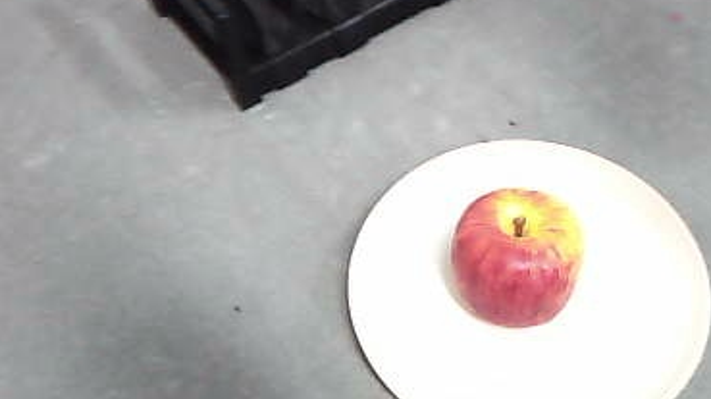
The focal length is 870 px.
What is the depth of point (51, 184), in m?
0.54
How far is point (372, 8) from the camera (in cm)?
59.6
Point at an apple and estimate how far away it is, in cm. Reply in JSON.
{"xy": [515, 251], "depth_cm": 45.7}
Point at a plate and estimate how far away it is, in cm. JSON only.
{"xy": [571, 384], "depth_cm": 47.5}
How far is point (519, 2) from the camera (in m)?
0.64
